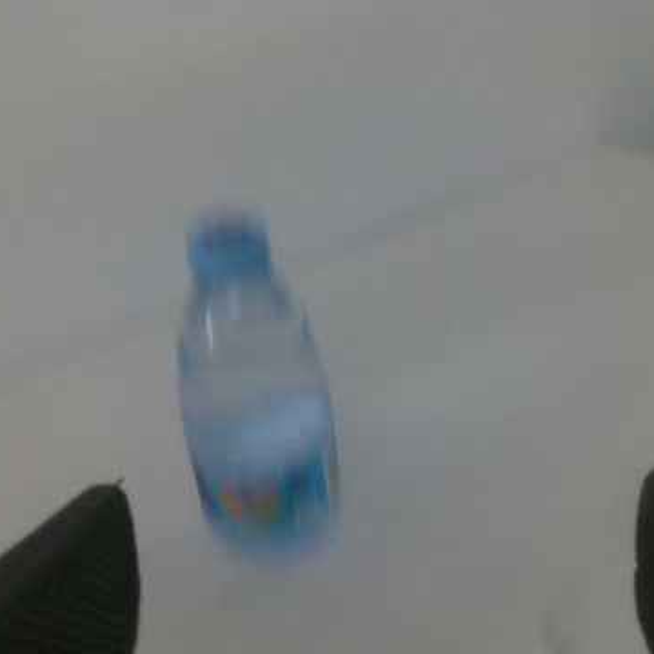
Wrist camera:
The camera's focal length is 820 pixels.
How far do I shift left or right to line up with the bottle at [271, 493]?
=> left: 4.1 cm
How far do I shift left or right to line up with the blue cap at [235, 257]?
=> left: 5.0 cm
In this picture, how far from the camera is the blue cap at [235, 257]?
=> about 30.8 cm
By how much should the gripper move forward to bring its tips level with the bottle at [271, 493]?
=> about 20.1 cm
